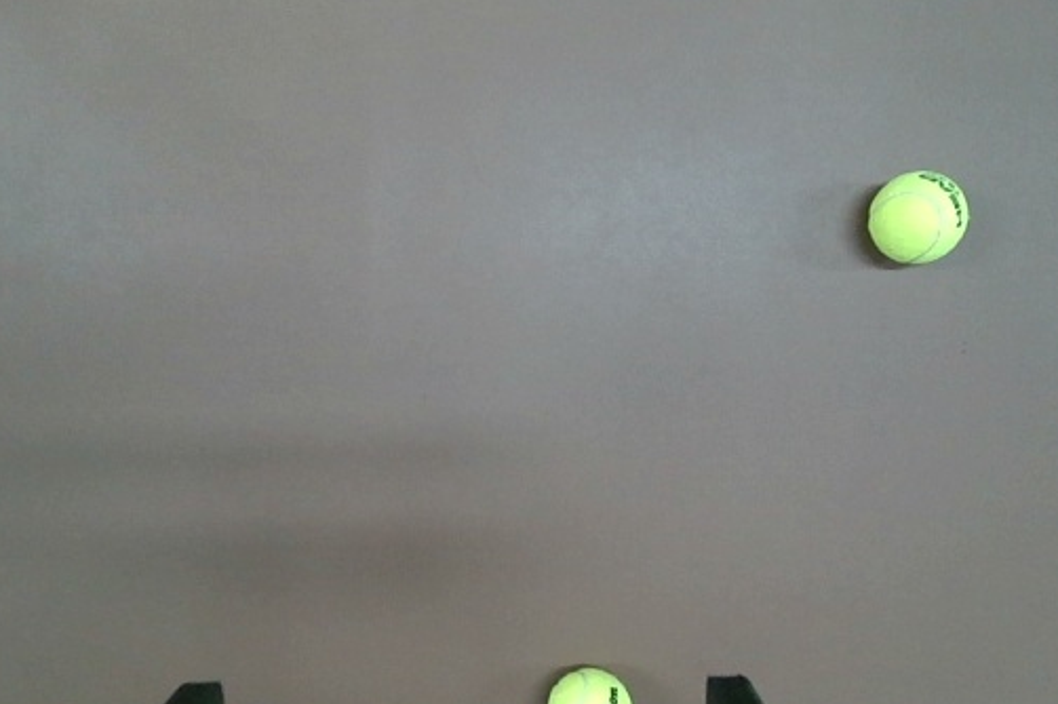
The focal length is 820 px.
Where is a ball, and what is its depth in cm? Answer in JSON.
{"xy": [917, 216], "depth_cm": 57.6}
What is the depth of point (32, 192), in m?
0.630
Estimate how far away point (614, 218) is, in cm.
62.8
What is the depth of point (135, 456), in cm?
65.4
